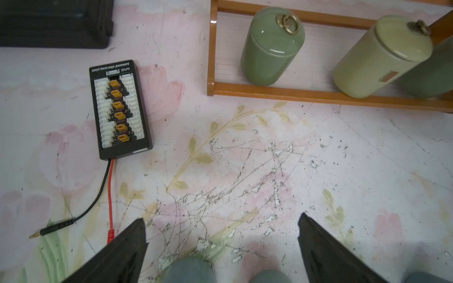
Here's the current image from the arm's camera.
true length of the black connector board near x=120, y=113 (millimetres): 143
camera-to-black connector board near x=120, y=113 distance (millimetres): 235
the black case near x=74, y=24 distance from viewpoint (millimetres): 229
